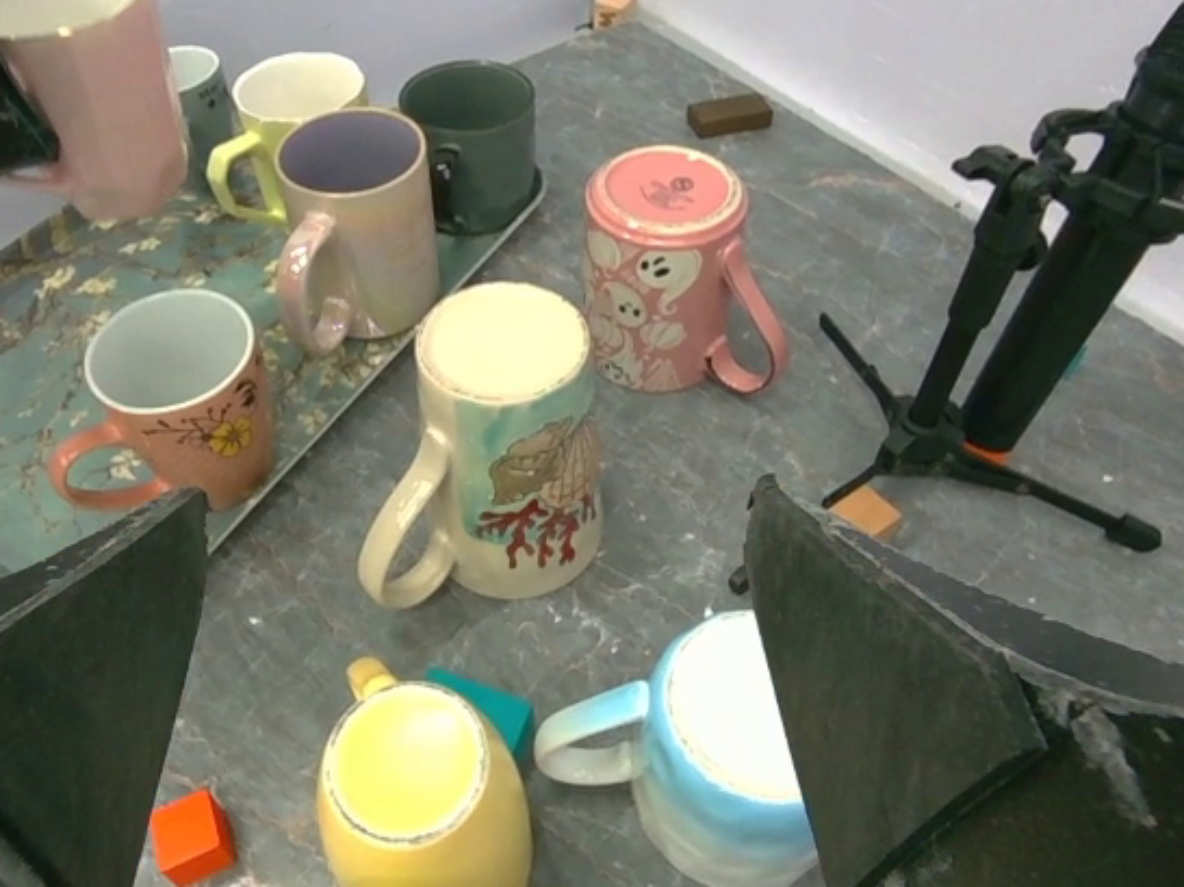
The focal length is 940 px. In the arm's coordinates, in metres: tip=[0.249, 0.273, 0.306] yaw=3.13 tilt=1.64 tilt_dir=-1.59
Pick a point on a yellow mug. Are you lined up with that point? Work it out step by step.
Yellow mug: at (423, 803)
Where the gripper would land if it went straight down: below the picture
Gap right in the picture ≈ -0.027 m
Gap up in the picture ≈ 0.024 m
Picture right, in the arm's axes = (cos(yaw), sin(yaw)) = (cos(3.13), sin(3.13)) = (-1.000, 0.012)
Picture up, in the arm's axes = (-sin(yaw), cos(yaw)) = (-0.012, -1.000)
Move = gap right * picture right + gap up * picture up = -0.027 * (-1.000, 0.012) + 0.024 * (-0.012, -1.000) = (0.027, -0.024) m
New position = tip + move = (0.249, 0.273) + (0.027, -0.024) = (0.276, 0.249) m
Distance to move = sqrt(0.027^2 + (-0.024)^2) = 0.036 m
Lined up (within 0.02 m)? 0.036 >= 0.02, so no
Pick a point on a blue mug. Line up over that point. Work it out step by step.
Blue mug: at (703, 766)
Where the gripper would land if it went straight down: below the picture
Gap right in the picture ≈ 0.068 m
Gap up in the picture ≈ 0.039 m
Picture right, in the arm's axes = (cos(yaw), sin(yaw)) = (cos(3.13), sin(3.13)) = (-1.000, 0.012)
Picture up, in the arm's axes = (-sin(yaw), cos(yaw)) = (-0.012, -1.000)
Move = gap right * picture right + gap up * picture up = 0.068 * (-1.000, 0.012) + 0.039 * (-0.012, -1.000) = (-0.068, -0.038) m
New position = tip + move = (0.249, 0.273) + (-0.068, -0.038) = (0.181, 0.235) m
Distance to move = sqrt((-0.068)^2 + (-0.038)^2) = 0.078 m
Lined up already (within 0.02 m)? 0.078 >= 0.02, so no
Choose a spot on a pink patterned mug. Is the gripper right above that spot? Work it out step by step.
Pink patterned mug: at (664, 200)
Where the gripper would land if it went straight down: below the picture
Gap right in the picture ≈ 0.089 m
Gap up in the picture ≈ 0.325 m
Picture right, in the arm's axes = (cos(yaw), sin(yaw)) = (cos(3.13), sin(3.13)) = (-1.000, 0.012)
Picture up, in the arm's axes = (-sin(yaw), cos(yaw)) = (-0.012, -1.000)
Move = gap right * picture right + gap up * picture up = 0.089 * (-1.000, 0.012) + 0.325 * (-0.012, -1.000) = (-0.093, -0.324) m
New position = tip + move = (0.249, 0.273) + (-0.093, -0.324) = (0.156, -0.051) m
Distance to move = sqrt((-0.093)^2 + (-0.324)^2) = 0.337 m
Lined up (within 0.02 m)? 0.337 >= 0.02, so no
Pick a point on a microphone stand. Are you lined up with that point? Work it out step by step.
Microphone stand: at (920, 450)
Where the gripper would land if it went straight down: below the picture
Gap right in the picture ≈ 0.211 m
Gap up in the picture ≈ 0.213 m
Picture right, in the arm's axes = (cos(yaw), sin(yaw)) = (cos(3.13), sin(3.13)) = (-1.000, 0.012)
Picture up, in the arm's axes = (-sin(yaw), cos(yaw)) = (-0.012, -1.000)
Move = gap right * picture right + gap up * picture up = 0.211 * (-1.000, 0.012) + 0.213 * (-0.012, -1.000) = (-0.214, -0.210) m
New position = tip + move = (0.249, 0.273) + (-0.214, -0.210) = (0.035, 0.063) m
Distance to move = sqrt((-0.214)^2 + (-0.210)^2) = 0.300 m
Lined up (within 0.02 m)? 0.300 >= 0.02, so no
